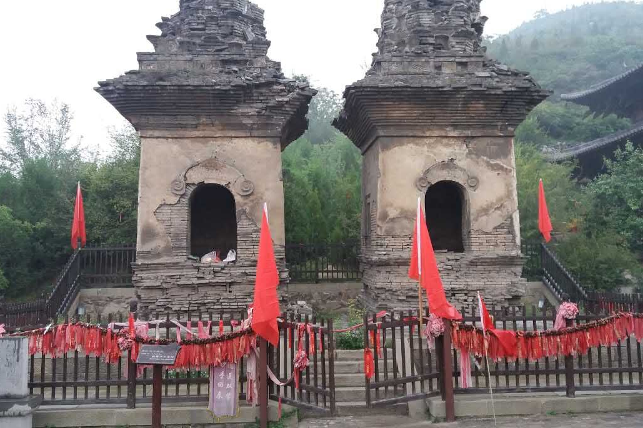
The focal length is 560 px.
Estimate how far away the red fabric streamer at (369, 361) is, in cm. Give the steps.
Opposite edges: (368, 347), (369, 378)
Actual span ≈ 37.5 cm
Span in pixels = √((369 − 368)² + (378 − 347)²) = 31 px
Depth = focal length × actual span / span in pixels = 560 × 37.5 / 31 = 677.4 cm
